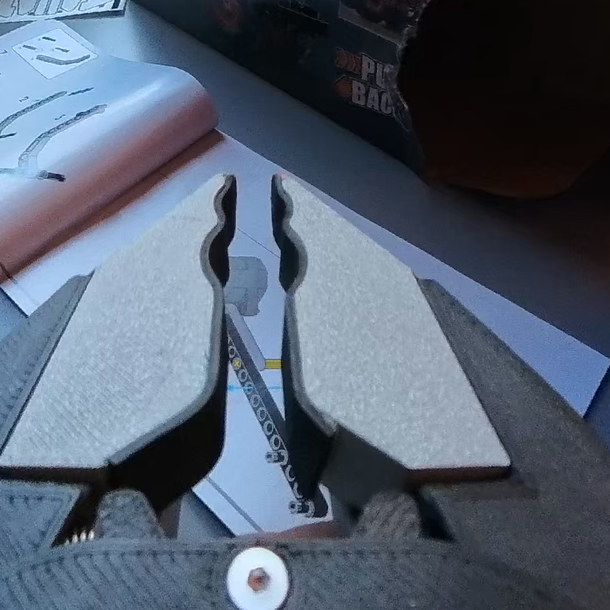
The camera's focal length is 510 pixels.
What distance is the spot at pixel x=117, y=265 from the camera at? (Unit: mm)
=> 95 millimetres
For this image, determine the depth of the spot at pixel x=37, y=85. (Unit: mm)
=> 273 millimetres
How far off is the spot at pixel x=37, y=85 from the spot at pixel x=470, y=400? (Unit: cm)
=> 30.2 centimetres
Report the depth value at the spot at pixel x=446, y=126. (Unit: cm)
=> 25.2 centimetres
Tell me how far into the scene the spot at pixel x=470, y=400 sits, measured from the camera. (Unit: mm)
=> 78 millimetres
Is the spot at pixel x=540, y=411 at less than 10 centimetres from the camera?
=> Yes
